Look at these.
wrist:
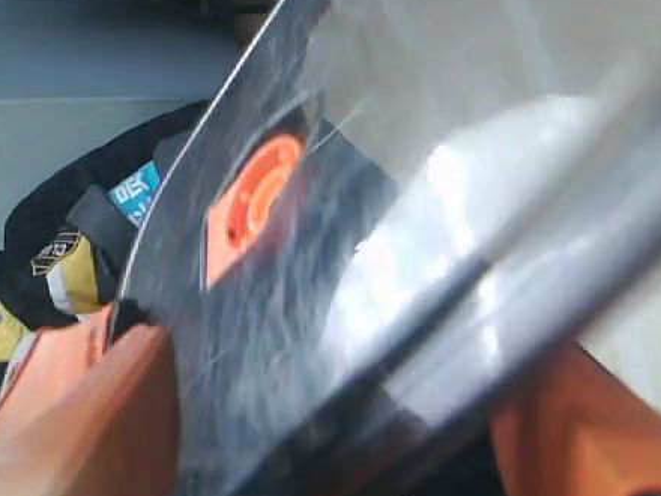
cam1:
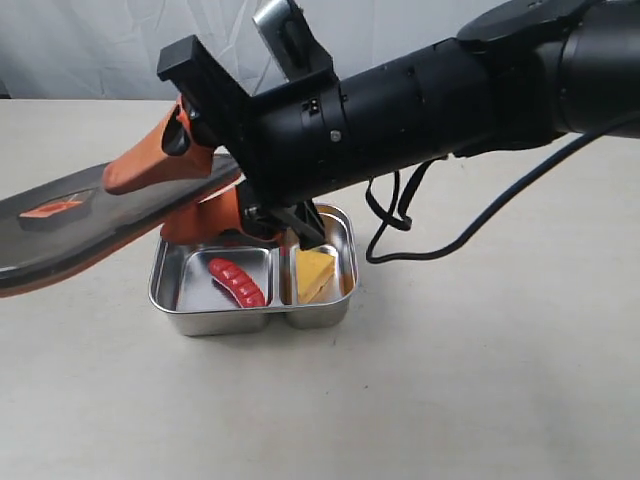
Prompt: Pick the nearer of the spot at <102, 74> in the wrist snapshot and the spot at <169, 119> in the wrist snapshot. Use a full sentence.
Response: Of the spot at <102, 74> in the wrist snapshot and the spot at <169, 119> in the wrist snapshot, the lower depth value goes to the spot at <169, 119> in the wrist snapshot.

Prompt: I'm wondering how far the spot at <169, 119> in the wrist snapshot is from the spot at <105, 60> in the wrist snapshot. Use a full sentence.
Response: As the crow flies, the spot at <105, 60> in the wrist snapshot to the spot at <169, 119> in the wrist snapshot is 0.49 m.

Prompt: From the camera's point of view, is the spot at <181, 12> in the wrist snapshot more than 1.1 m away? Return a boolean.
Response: true

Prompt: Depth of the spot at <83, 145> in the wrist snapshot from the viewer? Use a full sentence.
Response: The distance from the camera to the spot at <83, 145> in the wrist snapshot is 1.41 m.

